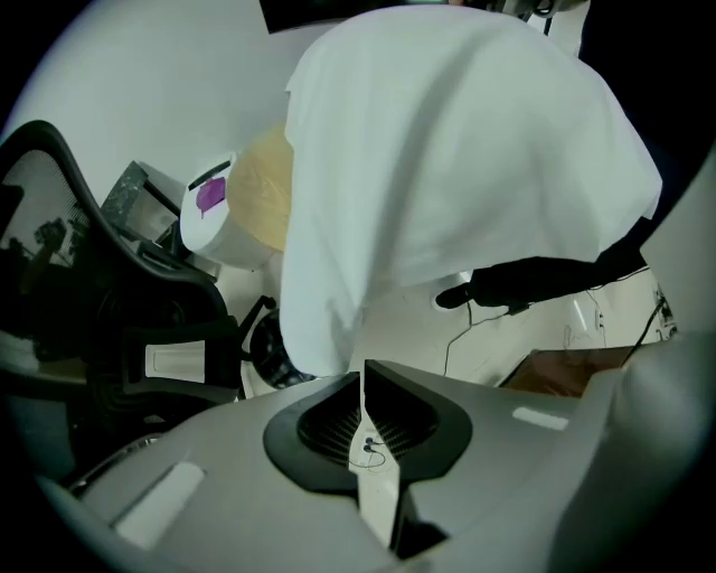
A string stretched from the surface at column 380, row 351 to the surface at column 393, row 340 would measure 3 inches.
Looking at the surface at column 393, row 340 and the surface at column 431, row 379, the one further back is the surface at column 393, row 340.
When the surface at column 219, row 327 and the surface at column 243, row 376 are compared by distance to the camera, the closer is the surface at column 219, row 327.
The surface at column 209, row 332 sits 13 inches from the camera.
